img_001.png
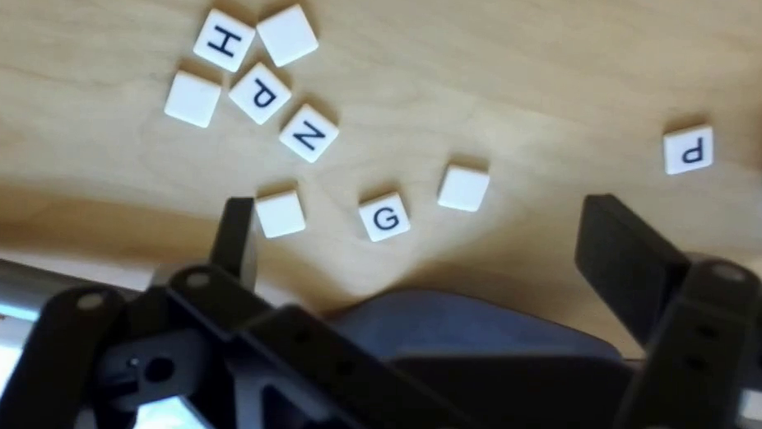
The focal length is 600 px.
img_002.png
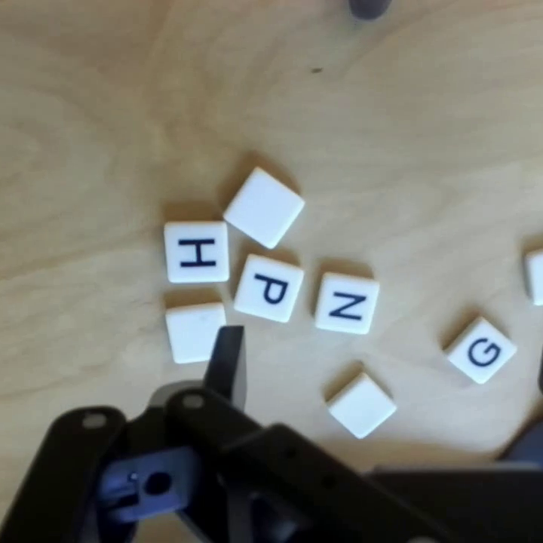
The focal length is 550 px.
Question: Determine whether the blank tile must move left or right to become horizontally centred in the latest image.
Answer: Left.

